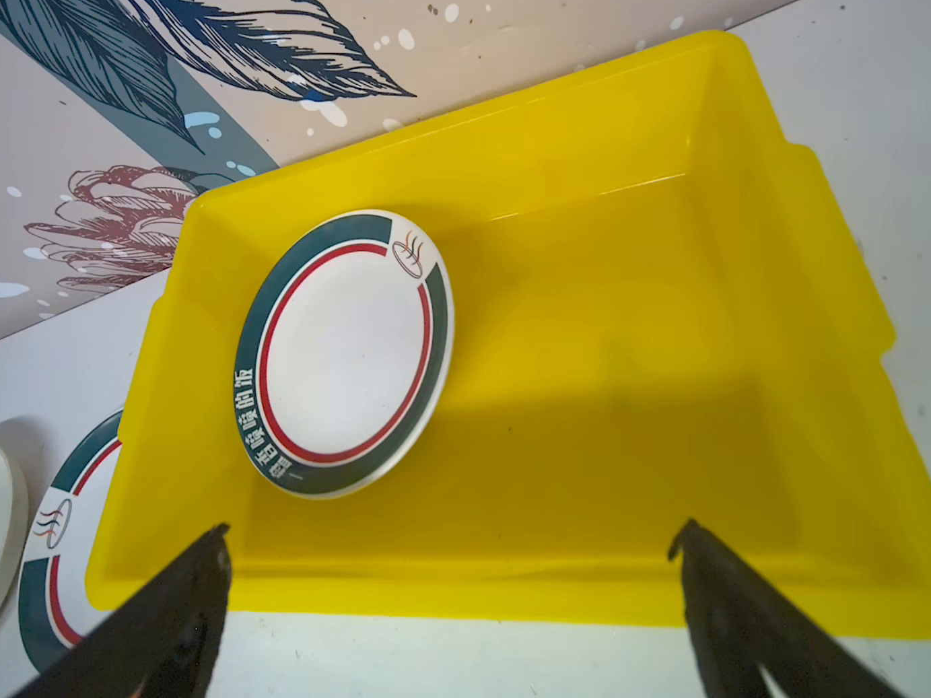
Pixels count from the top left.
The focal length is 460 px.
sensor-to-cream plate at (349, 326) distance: 12.3 inches
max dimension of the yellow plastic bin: 14.8 inches
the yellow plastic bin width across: 9.4 inches
